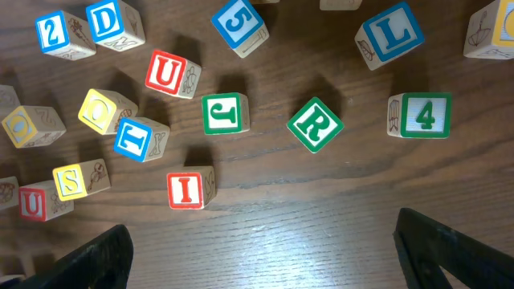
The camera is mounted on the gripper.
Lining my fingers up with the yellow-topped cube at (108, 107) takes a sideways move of 12 centimetres left.
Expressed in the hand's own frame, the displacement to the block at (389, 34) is 9 centimetres right, 7 centimetres up and 11 centimetres forward.
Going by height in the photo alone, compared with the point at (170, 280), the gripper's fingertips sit higher.
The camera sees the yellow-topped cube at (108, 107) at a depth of 22 centimetres.
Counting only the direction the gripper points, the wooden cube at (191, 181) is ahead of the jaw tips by 10 centimetres.
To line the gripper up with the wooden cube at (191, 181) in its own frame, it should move 5 centimetres left and 4 centimetres down.
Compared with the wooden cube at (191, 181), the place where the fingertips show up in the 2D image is lower.
